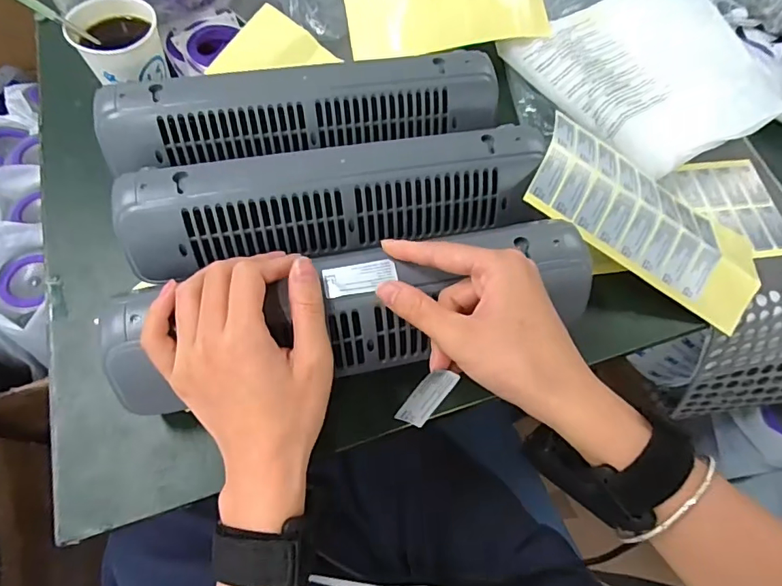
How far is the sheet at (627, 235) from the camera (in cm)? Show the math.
Edges: (543, 157), (753, 298)
Physical size: about 20.1 cm
Size in the image = sqrt((753 - 543)^2 + (298 - 157)^2) = 253 px
Focal length: about 480 px
Distance = focal length * physical size / size in the image = 480 * 20.1 / 253 = 38.1 cm
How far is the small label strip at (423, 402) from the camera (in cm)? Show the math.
Edges: (448, 370), (406, 423)
Physical size: about 4.0 cm
Size in the image = sqrt((448 - 406)^2 + (423 - 370)^2) = 68 px
Distance = focal length * physical size / size in the image = 480 * 4.0 / 68 = 28.2 cm
